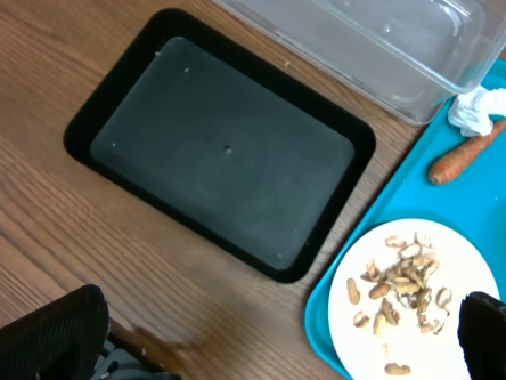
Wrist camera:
To reach the black tray at (x=198, y=127), which vertical direction in the picture must the plate at (x=429, y=352) travel?
up
The plate at (x=429, y=352) is fixed in place; which horizontal direction should the black tray at (x=198, y=127) be shifted to reach it?
right
